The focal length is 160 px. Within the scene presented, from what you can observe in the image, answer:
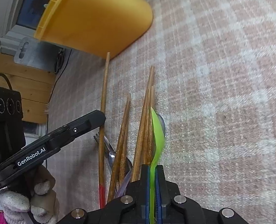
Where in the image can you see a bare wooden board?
(2,83)

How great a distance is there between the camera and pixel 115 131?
0.213m

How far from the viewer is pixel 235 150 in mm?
101

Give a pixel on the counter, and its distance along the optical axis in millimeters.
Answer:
(249, 104), 101 millimeters

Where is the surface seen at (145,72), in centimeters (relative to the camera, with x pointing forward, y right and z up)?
(19.5, 0.9, 5.0)

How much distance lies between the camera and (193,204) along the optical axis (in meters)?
0.068

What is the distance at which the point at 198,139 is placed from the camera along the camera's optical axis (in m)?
0.127

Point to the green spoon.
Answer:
[157, 134]

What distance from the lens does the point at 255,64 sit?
0.100 m

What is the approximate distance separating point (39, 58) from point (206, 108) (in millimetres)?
745

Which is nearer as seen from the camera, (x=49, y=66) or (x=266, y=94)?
(x=266, y=94)

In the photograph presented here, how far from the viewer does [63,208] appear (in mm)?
319

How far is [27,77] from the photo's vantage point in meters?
0.545

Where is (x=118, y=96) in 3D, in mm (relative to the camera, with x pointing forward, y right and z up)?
(224, -28, 22)

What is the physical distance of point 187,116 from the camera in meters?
0.140

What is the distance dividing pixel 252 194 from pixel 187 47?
0.157 m

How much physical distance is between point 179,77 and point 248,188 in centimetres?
12.4

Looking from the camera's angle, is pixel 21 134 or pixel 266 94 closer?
pixel 266 94

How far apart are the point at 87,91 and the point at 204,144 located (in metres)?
0.257

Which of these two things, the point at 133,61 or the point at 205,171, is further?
the point at 133,61
